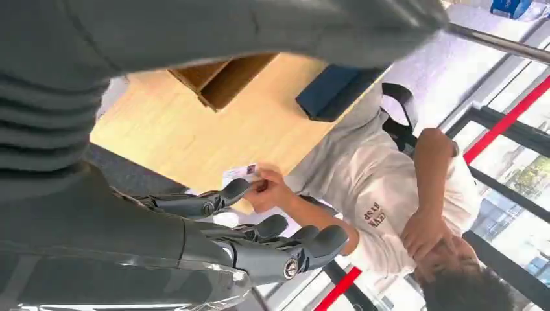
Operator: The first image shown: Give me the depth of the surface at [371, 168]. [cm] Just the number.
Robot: 89.4
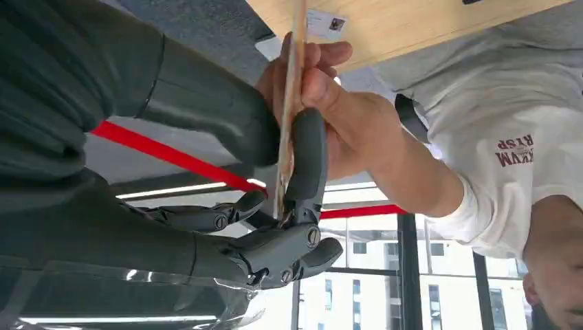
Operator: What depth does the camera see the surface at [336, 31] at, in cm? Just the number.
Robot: 52.3
